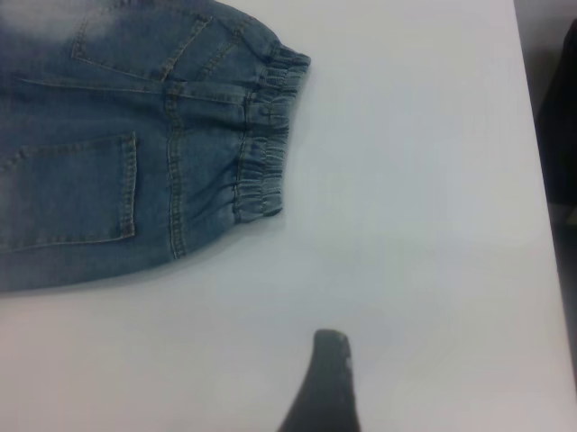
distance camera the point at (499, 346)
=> 0.423 meters.
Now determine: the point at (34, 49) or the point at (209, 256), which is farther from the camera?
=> The point at (34, 49) is farther.
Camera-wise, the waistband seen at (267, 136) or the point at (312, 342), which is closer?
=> The point at (312, 342) is nearer the lens.
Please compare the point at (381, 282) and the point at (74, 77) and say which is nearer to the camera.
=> It's the point at (381, 282).
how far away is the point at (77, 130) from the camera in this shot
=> Approximately 0.527 meters.
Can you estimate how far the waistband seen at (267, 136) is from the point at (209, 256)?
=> Estimated: 0.130 meters.
